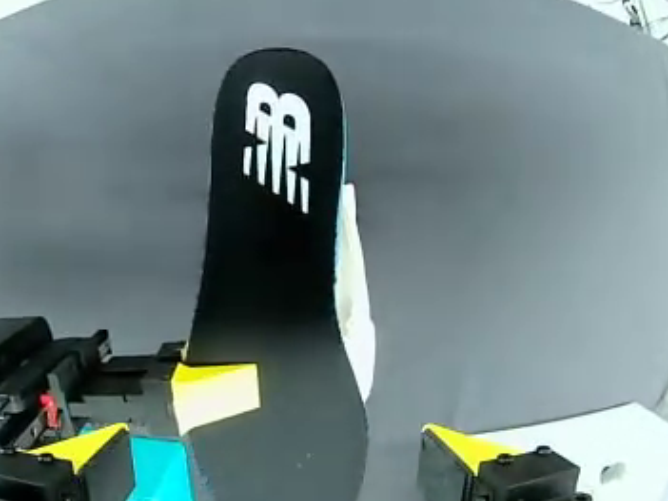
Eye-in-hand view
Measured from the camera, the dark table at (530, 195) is 49.9 centimeters away.
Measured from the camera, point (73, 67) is 43.6 centimeters away.
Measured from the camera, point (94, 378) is 15.7 centimeters away.
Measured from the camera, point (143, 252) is 46.3 centimeters away.
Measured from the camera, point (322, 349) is 17.5 centimeters away.
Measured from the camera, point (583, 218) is 51.0 centimeters away.
